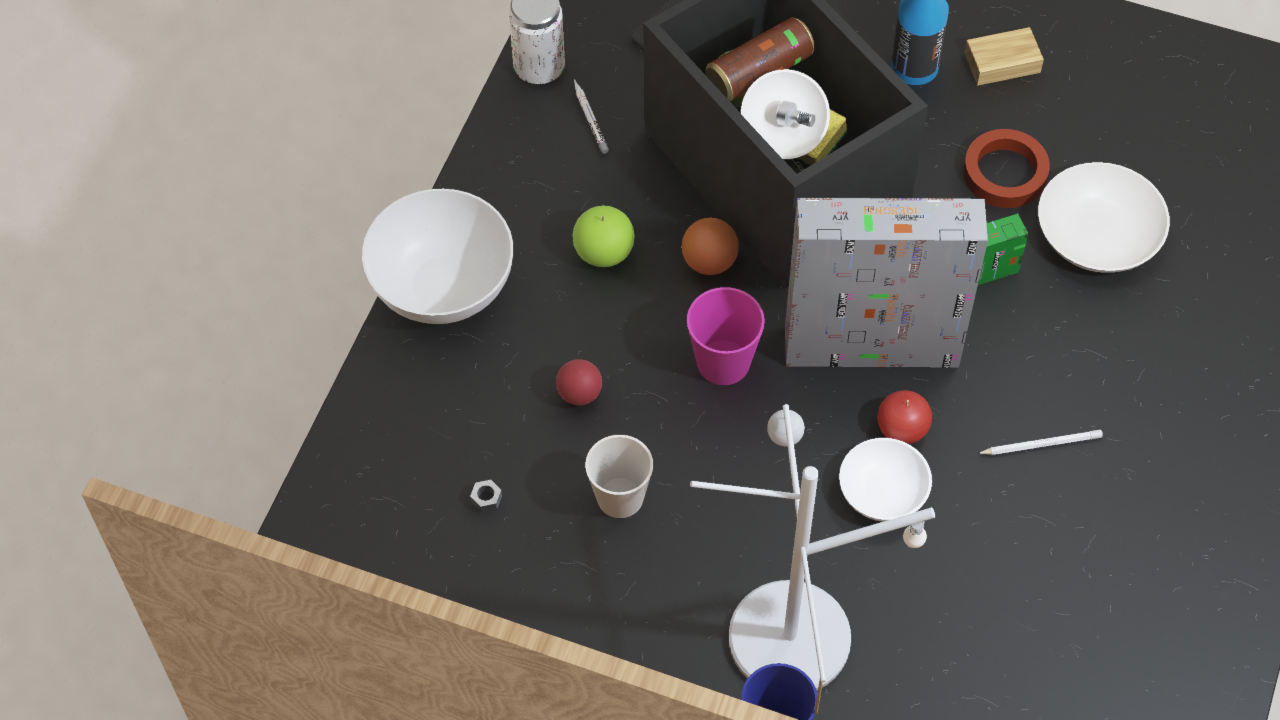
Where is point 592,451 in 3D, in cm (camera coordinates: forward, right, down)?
(263.1, -5.5, 10.6)

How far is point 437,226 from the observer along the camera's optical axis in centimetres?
285.9

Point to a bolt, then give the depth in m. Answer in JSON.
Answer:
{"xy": [793, 115], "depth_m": 2.755}

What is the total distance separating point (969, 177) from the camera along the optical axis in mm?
2898

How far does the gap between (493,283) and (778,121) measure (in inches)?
15.89

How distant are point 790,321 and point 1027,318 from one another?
0.33 m

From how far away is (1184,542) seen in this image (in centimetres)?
265.9

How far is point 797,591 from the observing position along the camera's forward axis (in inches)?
97.20

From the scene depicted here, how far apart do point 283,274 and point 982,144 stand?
1306 millimetres

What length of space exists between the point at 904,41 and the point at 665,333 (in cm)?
50.4

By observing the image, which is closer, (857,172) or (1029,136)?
(857,172)

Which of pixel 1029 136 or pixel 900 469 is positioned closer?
pixel 900 469

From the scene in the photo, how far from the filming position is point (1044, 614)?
2614 millimetres

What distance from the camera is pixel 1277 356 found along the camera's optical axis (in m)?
2.79

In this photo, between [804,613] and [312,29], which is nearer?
[804,613]

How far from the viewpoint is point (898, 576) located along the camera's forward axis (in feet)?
8.66

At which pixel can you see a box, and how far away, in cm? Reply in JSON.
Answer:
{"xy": [1003, 248], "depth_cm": 278.3}

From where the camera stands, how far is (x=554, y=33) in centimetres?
292.1

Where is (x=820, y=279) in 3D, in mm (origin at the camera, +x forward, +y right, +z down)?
(2611, 207, -92)
